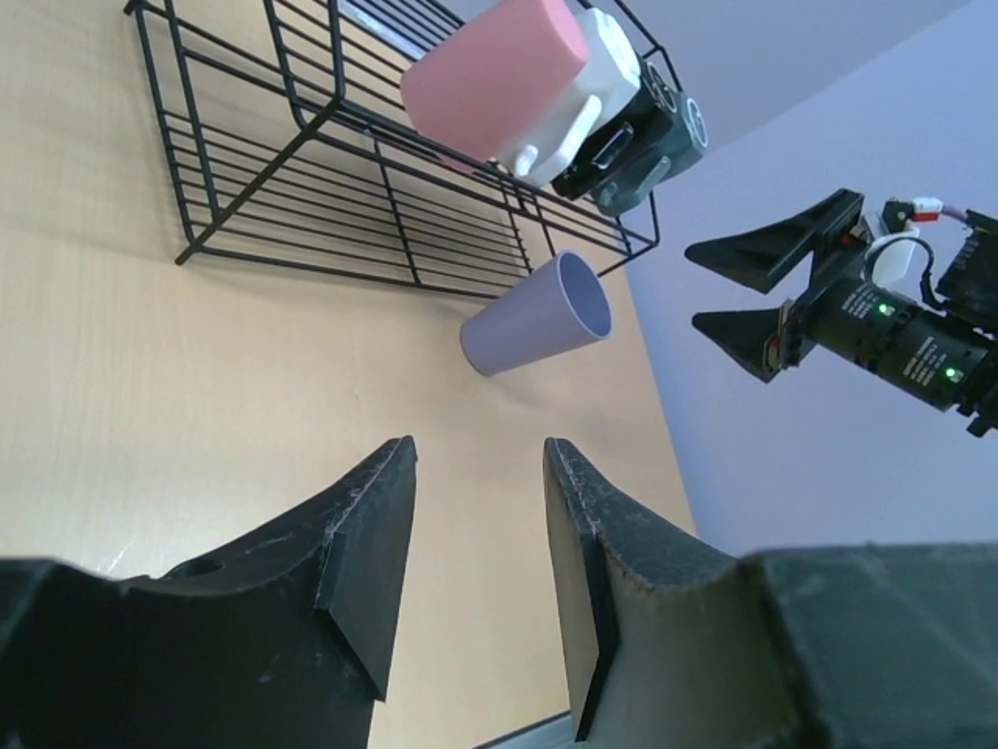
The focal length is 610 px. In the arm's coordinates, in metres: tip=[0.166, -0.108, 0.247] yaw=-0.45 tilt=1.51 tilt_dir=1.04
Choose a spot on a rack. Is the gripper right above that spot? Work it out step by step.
Rack: pixel (331, 188)
Spot straight below the gripper: (101, 609)
Gap right in the image ≈ 0.063 m
Gap up in the image ≈ 0.353 m
Image right, in the arm's axes = (cos(yaw), sin(yaw)) = (cos(-0.45), sin(-0.45)) = (0.900, -0.435)
Image up, in the arm's axes = (-sin(yaw), cos(yaw)) = (0.435, 0.900)
Move = gap right × image right + gap up × image up = 0.063 × (0.900, -0.435) + 0.353 × (0.435, 0.900) = (0.210, 0.290) m
Goal = tip + move = (0.166, -0.108) + (0.210, 0.290) = (0.376, 0.182) m
Length of the move = √(0.210² + 0.290²) = 0.358 m
Lined up (within 0.02 m)? 0.358 ≥ 0.02, so no
